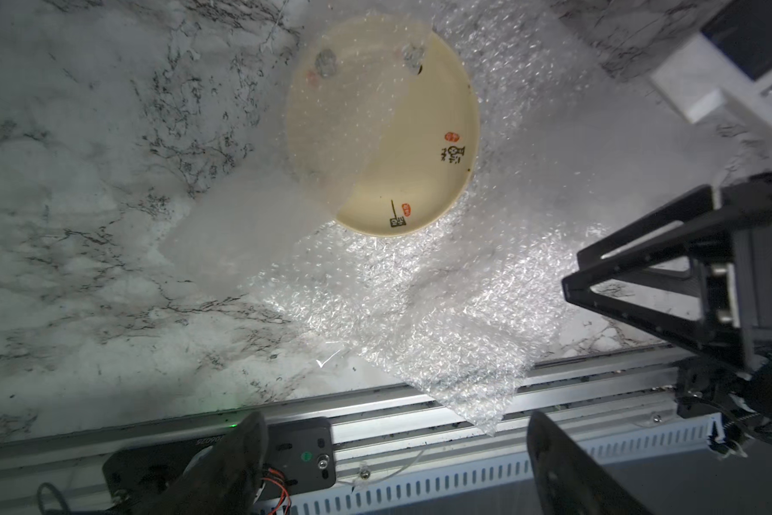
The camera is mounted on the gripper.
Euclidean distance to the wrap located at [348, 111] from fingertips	21.8 cm
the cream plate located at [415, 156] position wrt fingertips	2.2 cm right / 5.3 cm up / 19.7 cm forward
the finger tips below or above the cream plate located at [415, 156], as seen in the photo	below
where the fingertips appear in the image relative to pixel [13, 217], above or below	below
